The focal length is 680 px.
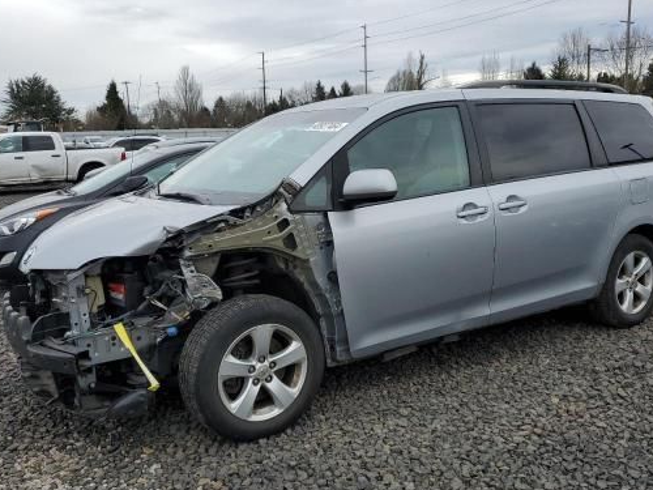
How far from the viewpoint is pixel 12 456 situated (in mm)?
3520

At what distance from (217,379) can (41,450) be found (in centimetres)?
106

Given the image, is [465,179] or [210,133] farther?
[210,133]

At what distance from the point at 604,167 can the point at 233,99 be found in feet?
247

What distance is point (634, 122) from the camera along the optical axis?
17.3ft

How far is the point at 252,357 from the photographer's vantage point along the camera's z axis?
3483mm

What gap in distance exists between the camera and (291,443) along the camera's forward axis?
11.5ft

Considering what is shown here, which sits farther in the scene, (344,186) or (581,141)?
(581,141)

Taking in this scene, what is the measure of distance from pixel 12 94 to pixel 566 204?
77.1 metres

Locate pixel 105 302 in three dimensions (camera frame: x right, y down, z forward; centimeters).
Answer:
(-114, 30, 357)

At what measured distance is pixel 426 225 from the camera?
3928 millimetres

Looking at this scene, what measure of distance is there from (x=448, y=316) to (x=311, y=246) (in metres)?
1.05

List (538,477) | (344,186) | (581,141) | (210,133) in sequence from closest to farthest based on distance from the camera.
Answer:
(538,477) < (344,186) < (581,141) < (210,133)

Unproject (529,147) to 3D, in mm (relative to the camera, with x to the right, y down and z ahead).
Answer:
(1372, -661, 4574)

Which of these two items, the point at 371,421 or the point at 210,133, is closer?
the point at 371,421

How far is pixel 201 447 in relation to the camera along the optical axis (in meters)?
3.52

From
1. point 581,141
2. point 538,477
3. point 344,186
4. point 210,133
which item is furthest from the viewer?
point 210,133

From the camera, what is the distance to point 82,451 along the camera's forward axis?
355 centimetres

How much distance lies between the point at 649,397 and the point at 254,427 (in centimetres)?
233

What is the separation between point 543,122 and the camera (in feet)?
15.5

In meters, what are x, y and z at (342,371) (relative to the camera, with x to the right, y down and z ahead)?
(0.11, 0.85, 4.54)

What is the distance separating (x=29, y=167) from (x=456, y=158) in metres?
17.7

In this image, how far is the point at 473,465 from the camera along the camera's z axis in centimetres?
322
